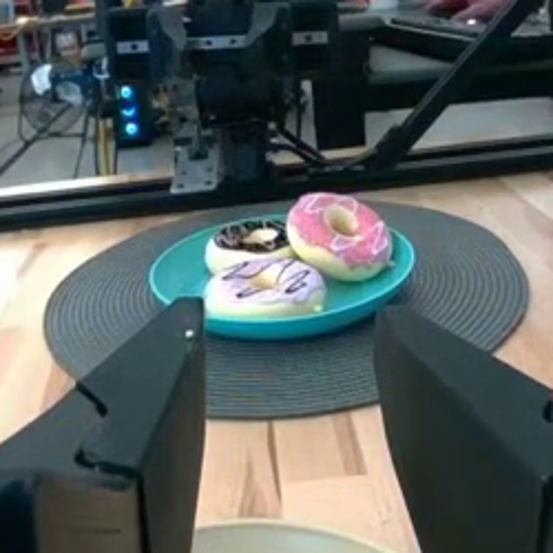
(1) How much jaw opening does the mini donut near (339, 233) require? No need to be exact.
Solution: 7 centimetres.
